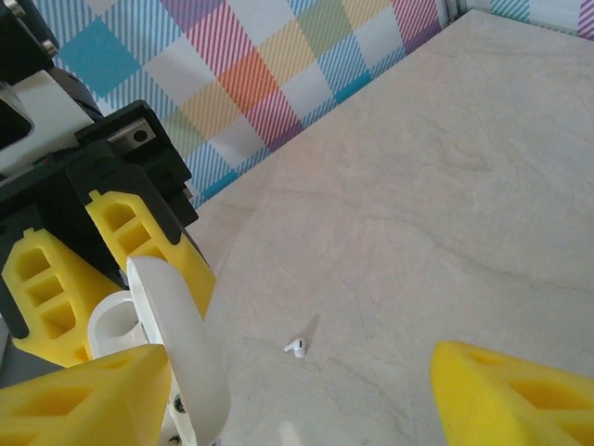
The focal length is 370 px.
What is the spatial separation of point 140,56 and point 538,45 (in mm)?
622

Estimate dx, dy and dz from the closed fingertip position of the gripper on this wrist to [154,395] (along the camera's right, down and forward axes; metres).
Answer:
(-0.034, 0.005, -0.008)

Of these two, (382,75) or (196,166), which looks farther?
(196,166)

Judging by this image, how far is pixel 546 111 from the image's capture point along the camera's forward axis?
478 mm

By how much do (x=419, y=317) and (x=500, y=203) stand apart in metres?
0.171

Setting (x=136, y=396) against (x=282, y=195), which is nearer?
(x=136, y=396)

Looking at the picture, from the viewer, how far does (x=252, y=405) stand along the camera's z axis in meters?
0.440

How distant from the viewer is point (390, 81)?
673 mm

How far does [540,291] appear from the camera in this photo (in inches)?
14.27

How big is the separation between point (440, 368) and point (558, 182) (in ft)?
1.421

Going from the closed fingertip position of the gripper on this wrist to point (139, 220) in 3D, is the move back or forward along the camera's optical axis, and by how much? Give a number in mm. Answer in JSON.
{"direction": "forward", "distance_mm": 44}

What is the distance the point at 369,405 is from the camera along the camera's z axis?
1.242 ft

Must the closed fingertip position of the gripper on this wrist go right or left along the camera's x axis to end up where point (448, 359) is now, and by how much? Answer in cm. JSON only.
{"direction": "right", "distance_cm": 3.4}

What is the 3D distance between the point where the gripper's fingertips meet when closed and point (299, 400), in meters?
0.365

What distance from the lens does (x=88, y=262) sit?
15.4 cm

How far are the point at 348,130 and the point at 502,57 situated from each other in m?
0.264

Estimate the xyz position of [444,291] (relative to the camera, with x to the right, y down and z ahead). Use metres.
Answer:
(0.170, 0.075, 0.409)

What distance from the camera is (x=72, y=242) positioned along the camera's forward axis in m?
0.151

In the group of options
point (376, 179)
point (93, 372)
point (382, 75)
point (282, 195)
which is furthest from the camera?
point (382, 75)

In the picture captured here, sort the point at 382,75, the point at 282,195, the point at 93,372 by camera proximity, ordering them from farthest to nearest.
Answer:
1. the point at 382,75
2. the point at 282,195
3. the point at 93,372

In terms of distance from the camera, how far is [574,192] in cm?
40.1

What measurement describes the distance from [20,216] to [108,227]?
3.6 centimetres

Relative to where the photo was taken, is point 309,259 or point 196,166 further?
point 196,166

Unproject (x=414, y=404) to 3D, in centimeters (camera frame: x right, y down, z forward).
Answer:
(12.1, 17.9, 35.9)

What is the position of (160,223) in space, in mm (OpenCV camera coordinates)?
(-50, 0, 136)

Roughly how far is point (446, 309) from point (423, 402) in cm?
9.9

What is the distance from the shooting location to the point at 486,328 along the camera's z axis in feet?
1.204
